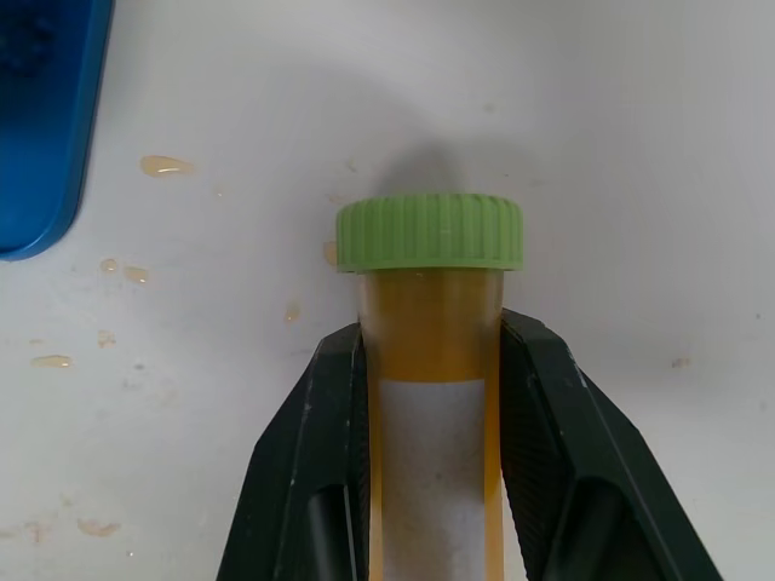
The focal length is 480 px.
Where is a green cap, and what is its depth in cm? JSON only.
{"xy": [424, 230], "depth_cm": 7.8}
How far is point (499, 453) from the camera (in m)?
0.089
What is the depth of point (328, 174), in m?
0.111
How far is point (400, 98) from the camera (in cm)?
10.9
